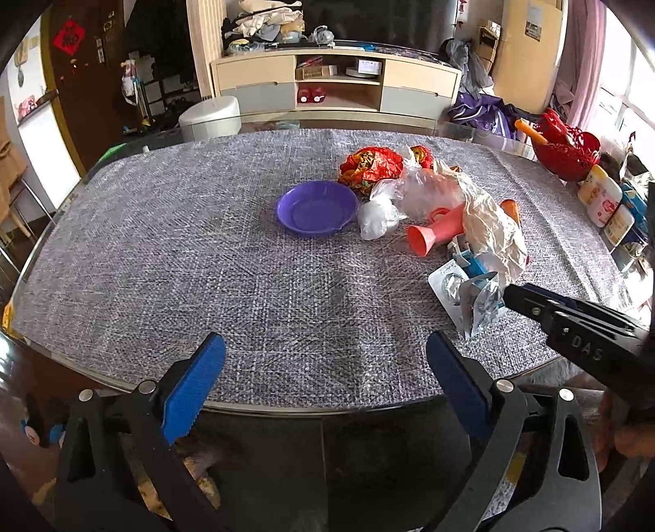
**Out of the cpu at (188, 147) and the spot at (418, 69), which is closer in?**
I can't spot any cpu.

**Looking at this photo, what's the depth of the spot at (324, 243)?**
Approximately 225 millimetres.

**Give a pixel on the table, and its distance along the optical axis in mm.**
(164, 254), 213 millimetres

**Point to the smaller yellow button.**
No smaller yellow button in view, so I can't say.

